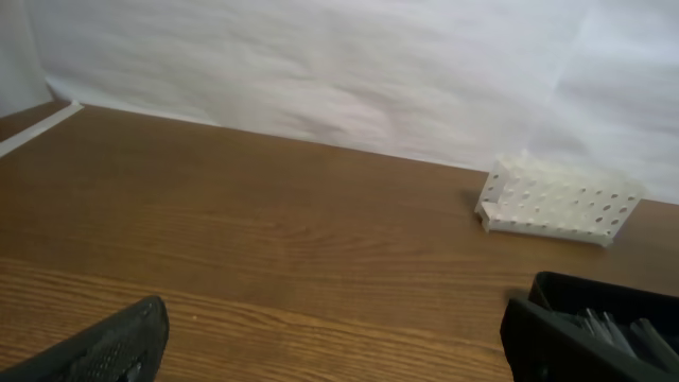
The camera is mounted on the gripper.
**Along the gripper's pointing direction, would the rack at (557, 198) lie beyond a 20 centimetres advance? Write 1 for yes and 0 for no.**
1

**Is it a move to the right to line the TCP up with the rack? Write 1 for yes and 0 for no.**
1

